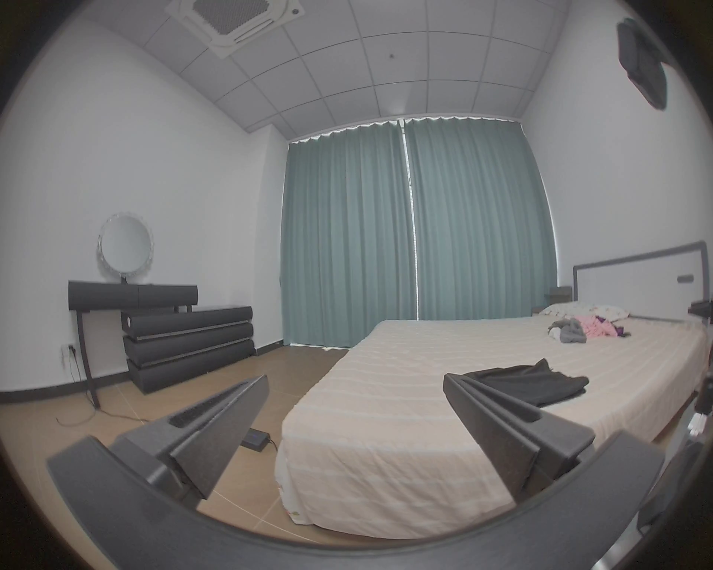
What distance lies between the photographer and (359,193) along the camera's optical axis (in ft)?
7.03

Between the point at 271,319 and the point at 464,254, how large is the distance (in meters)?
2.29

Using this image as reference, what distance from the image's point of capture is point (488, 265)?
1763 mm

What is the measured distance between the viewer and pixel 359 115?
1997 mm

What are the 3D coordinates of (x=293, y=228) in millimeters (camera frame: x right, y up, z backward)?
(-809, 733, -2360)

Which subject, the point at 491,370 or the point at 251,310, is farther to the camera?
the point at 251,310

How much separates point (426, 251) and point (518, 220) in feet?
3.69

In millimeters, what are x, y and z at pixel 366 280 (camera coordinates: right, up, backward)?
(110, 53, -2111)

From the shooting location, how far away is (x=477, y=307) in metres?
1.80

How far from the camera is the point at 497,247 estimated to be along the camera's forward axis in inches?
68.27

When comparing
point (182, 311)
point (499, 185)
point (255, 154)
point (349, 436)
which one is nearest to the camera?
point (349, 436)

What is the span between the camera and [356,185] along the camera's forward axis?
2.15 meters

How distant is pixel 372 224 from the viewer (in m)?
2.09

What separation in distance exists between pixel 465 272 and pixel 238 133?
3278 mm

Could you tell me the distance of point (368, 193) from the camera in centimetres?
210.5

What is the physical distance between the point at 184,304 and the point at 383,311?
1.86 m

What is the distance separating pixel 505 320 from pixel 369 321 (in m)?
1.34

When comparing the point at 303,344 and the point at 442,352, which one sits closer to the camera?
the point at 442,352

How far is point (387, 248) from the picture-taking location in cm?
204.7

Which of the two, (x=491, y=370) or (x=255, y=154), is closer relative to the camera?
(x=491, y=370)

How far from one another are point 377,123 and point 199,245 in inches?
102.21

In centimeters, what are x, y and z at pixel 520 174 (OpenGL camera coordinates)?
(192.7, 129.9, -163.0)

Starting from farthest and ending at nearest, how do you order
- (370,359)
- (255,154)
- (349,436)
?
(255,154) > (370,359) > (349,436)
